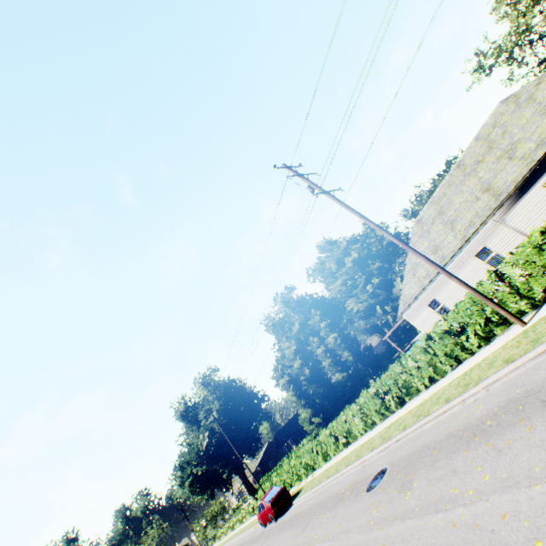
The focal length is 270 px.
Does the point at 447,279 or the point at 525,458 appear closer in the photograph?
the point at 525,458

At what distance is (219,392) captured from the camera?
168 feet

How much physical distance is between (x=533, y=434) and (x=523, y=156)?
17074 mm

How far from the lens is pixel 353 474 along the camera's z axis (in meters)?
12.8

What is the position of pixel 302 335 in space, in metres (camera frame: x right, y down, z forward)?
(6.20, 13.21, 57.50)

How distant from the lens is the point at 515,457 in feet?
16.1

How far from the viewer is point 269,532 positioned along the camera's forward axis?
18.9 metres

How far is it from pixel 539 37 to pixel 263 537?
65.5 m

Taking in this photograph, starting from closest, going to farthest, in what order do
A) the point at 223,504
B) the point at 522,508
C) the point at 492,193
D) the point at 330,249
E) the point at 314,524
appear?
the point at 522,508
the point at 314,524
the point at 492,193
the point at 330,249
the point at 223,504

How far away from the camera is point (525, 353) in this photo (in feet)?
24.5

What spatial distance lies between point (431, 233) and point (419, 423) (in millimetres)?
16174

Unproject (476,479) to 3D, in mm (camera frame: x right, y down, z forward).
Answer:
(3991, 4042, 5355)

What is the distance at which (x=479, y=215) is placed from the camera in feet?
57.1

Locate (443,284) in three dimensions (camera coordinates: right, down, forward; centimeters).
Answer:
(1245, 84, 1997)

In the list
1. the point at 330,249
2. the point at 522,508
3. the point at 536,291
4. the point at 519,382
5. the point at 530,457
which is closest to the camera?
the point at 522,508

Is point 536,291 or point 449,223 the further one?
point 449,223

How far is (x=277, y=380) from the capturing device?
43031mm

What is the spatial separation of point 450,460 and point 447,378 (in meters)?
6.06

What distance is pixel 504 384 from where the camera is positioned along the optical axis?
743 centimetres

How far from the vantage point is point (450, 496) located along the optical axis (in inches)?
221

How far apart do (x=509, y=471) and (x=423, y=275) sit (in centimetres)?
1839

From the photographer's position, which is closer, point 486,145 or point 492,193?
point 492,193

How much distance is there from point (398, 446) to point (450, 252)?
547 inches
